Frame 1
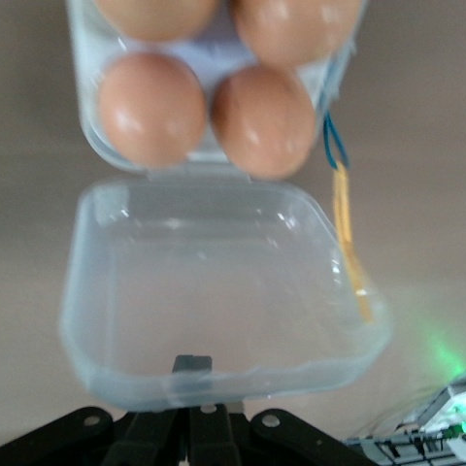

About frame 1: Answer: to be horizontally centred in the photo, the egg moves right.
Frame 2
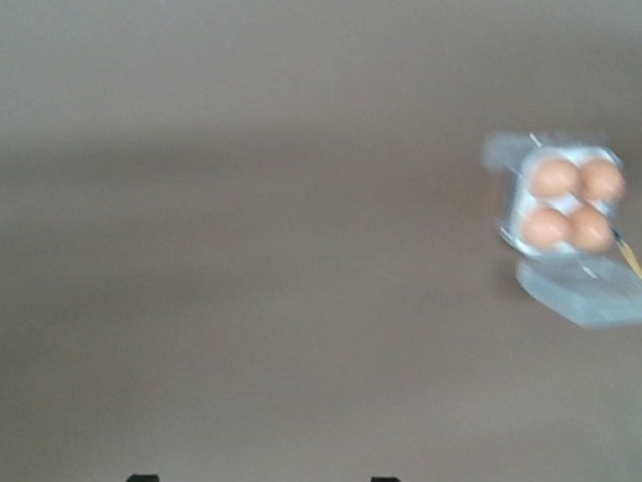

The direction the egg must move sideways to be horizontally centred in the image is left.
